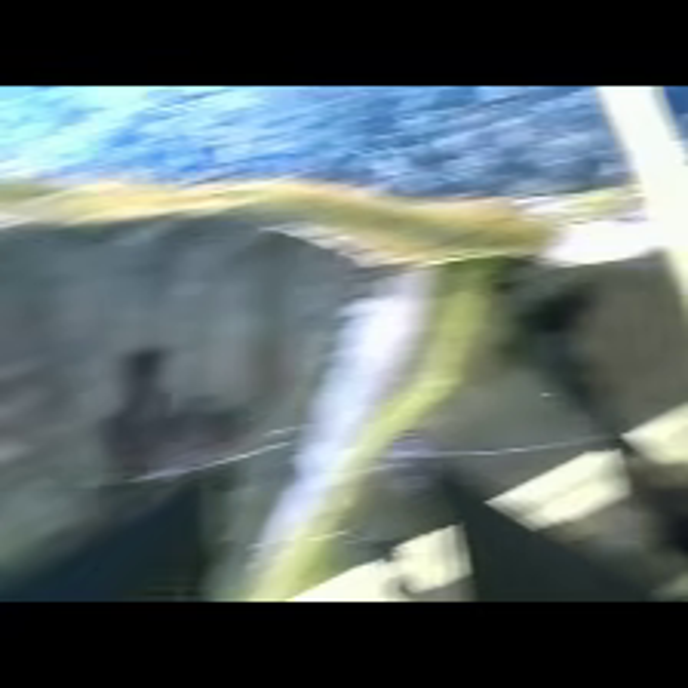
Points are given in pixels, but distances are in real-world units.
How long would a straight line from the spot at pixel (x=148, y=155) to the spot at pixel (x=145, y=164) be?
approximately 0.5 cm
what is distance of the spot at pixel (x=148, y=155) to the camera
approximately 40.2 cm
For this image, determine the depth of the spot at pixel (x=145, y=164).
approximately 40.2 cm
